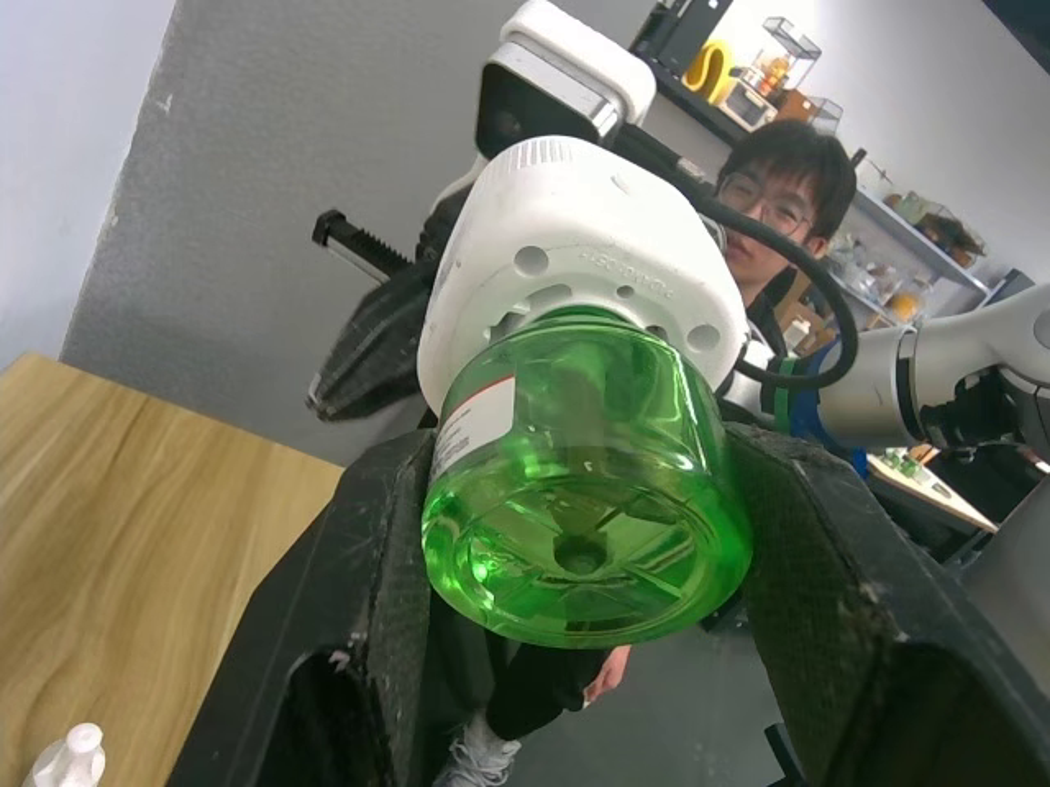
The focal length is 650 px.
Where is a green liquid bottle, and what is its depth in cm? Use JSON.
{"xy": [584, 523], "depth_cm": 8.3}
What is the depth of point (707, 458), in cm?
8.0
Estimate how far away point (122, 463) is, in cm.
45.0
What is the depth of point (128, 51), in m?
0.496
